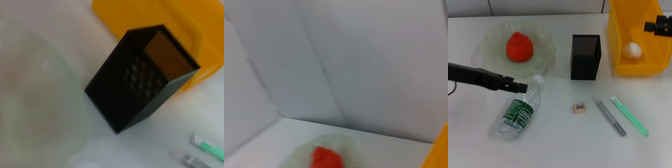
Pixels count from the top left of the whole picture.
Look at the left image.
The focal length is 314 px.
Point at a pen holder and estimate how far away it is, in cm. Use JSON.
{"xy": [143, 84], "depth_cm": 33.4}
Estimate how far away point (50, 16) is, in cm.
45.0
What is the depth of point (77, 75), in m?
0.405
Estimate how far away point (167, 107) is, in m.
0.467
